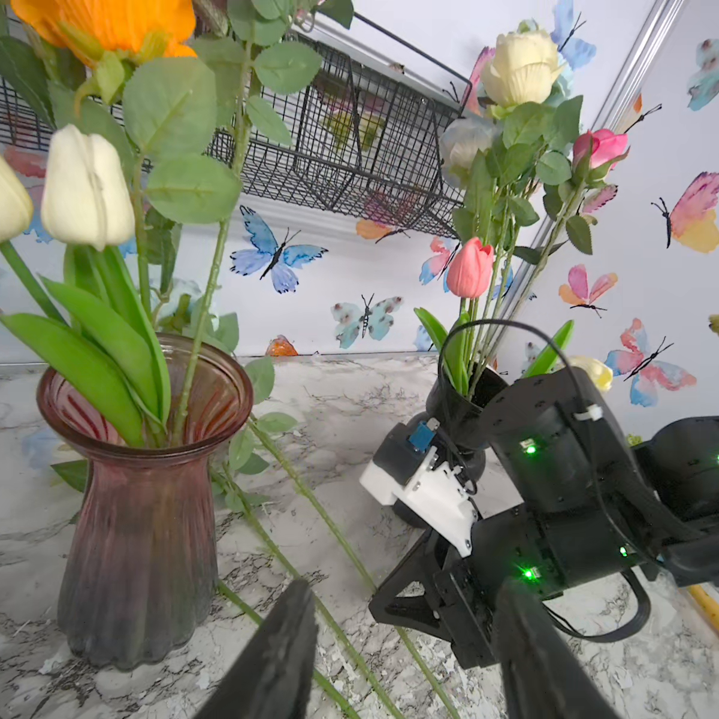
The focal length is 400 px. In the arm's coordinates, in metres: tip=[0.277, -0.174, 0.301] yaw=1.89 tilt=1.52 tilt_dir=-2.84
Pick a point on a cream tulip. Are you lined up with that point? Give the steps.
Cream tulip: pixel (88, 213)
Spot straight below the gripper: below the image
Error right in the image ≈ -0.140 m
Error up in the image ≈ 0.114 m
Image right, in the arm's axes = (cos(yaw), sin(yaw)) = (cos(1.89), sin(1.89)) = (-0.314, 0.949)
Image up, in the arm's axes = (-sin(yaw), cos(yaw)) = (-0.949, -0.314)
Move = error right * image right + error up * image up = -0.140 * (-0.314, 0.949) + 0.114 * (-0.949, -0.314) = (-0.064, -0.169) m
New position = tip + move = (0.277, -0.174) + (-0.064, -0.169) = (0.213, -0.343) m
Length of the move = sqrt((-0.064)^2 + (-0.169)^2) = 0.181 m
Lined up (within 0.02 m)? 0.181 >= 0.02, so no
